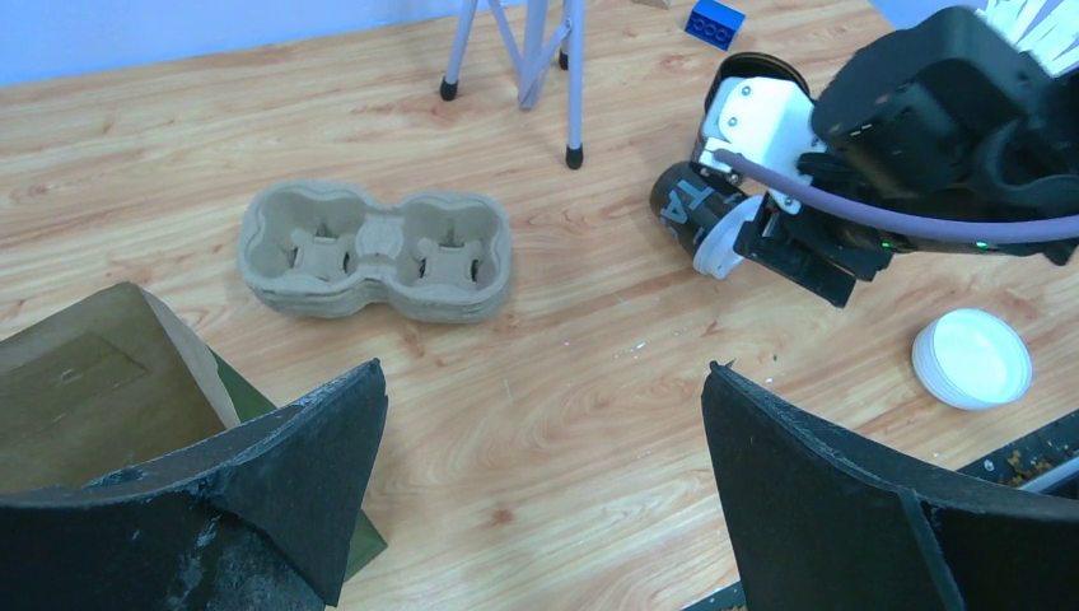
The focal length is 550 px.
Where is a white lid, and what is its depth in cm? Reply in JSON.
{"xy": [972, 357], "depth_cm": 51.5}
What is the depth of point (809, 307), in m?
0.56
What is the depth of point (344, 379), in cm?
12.6
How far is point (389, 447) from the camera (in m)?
0.45
